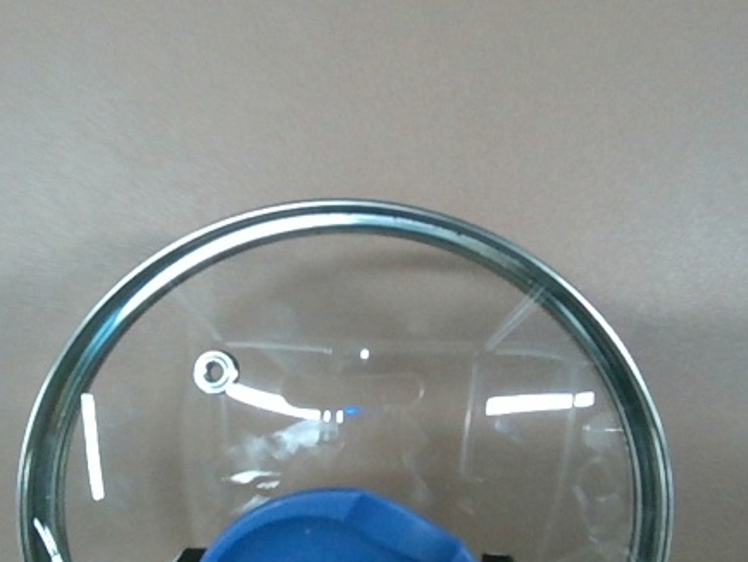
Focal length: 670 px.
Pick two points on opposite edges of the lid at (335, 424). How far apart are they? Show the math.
True span ≈ 17.3 cm
Edge pixels: (31, 416), (660, 433)
Span in the image = √((660 − 31)² + (433 − 416)²) = 629 px
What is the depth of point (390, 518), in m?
0.132
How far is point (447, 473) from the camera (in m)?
0.263
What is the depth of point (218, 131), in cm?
24.5
